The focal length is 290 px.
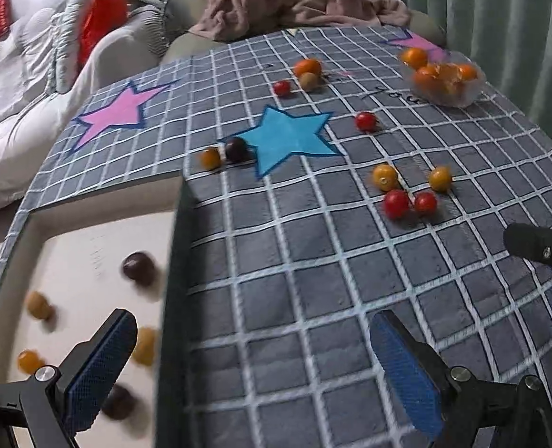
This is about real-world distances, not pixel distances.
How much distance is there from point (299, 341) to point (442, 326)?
3.84 inches

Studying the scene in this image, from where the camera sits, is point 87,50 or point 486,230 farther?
point 87,50

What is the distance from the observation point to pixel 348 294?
190 mm

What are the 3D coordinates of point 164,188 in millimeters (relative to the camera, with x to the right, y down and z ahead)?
(-101, -32, 250)

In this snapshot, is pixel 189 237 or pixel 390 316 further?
pixel 189 237

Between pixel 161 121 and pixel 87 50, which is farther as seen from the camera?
pixel 87 50

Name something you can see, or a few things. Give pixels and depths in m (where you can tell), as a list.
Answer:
- small orange fruit [210, 159]: 0.280 m
- cream tray [84, 246]: 0.245 m
- grey checked cloth [297, 284]: 0.199 m
- white sofa [3, 94]
- dark plum [138, 266]: 0.199 m
- lone red tomato [365, 121]: 0.286 m

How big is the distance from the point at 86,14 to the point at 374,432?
1351 mm

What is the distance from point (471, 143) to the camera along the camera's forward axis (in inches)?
10.55

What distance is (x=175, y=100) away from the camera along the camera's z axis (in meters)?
0.412

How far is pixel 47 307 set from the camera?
194mm

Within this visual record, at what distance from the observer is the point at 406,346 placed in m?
0.083

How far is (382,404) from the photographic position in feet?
0.468

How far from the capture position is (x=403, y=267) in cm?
19.6

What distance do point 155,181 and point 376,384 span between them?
23.7cm

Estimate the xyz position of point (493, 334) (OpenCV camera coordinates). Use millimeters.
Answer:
(152, 74, 151)

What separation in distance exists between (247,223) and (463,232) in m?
0.180

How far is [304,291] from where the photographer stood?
0.196 metres
